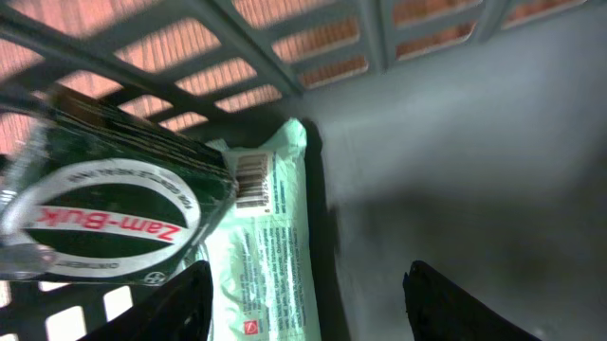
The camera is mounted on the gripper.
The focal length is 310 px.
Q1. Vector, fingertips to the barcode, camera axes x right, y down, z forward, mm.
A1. [-21, -34, 33]

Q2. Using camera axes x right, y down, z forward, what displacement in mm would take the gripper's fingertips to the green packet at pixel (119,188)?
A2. [-56, -28, -2]

